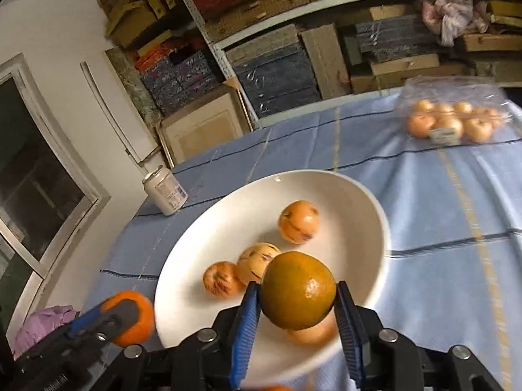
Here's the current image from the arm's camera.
**How far does the camera sit from the greenish-orange fruit at pixel column 298, row 289 in mm?**
about 103 mm

**how wide the greenish-orange fruit at pixel column 298, row 289 is in mm?**
about 33 mm

